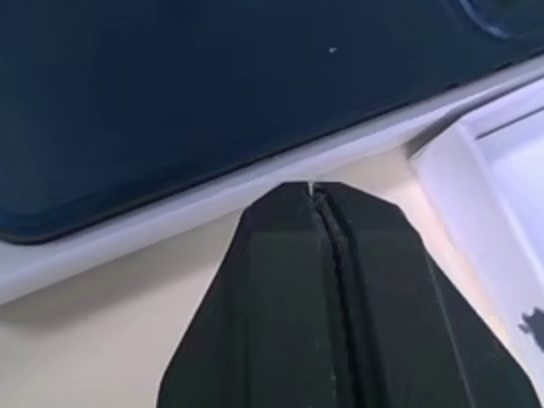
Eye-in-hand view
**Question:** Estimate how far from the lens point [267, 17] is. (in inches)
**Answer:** 6.9

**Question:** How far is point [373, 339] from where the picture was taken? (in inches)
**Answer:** 2.6

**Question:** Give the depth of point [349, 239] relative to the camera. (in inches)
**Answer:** 3.1

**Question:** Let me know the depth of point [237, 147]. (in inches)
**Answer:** 6.4

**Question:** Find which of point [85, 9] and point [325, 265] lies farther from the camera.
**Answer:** point [85, 9]

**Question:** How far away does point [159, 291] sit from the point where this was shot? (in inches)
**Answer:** 6.3

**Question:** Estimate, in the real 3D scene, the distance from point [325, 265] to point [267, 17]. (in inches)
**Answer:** 4.3

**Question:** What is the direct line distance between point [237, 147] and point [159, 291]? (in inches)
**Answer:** 1.3

